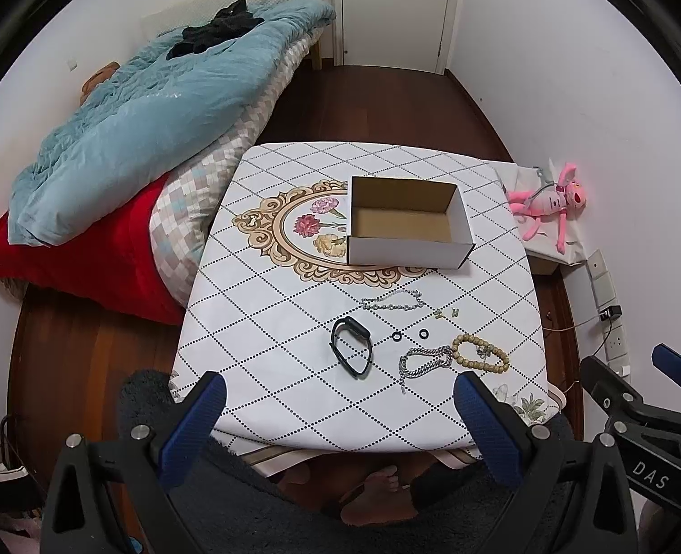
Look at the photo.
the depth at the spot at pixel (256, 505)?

8.6 inches

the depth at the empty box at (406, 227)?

17.0 inches

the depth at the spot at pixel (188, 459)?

2.6 inches

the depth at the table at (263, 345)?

13.6 inches

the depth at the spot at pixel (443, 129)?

51.8 inches

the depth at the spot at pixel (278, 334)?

13.9 inches

